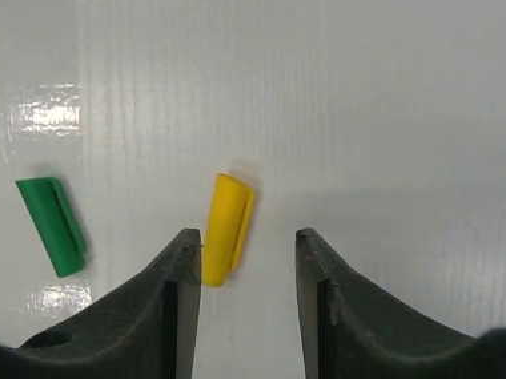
> How wide should I open the fingers to get around the green cap located at x=52, y=225, in mm?
14 mm
> Please estimate the real-world length of the green cap located at x=52, y=225, taking its longest visible dimension.
Options: 39 mm | 59 mm
39 mm
> For my lab report, what is the width of the yellow cap located at x=227, y=228, in mm?
15 mm
> The length of the yellow cap located at x=227, y=228 is what?
Options: 172 mm | 84 mm | 20 mm | 41 mm
41 mm
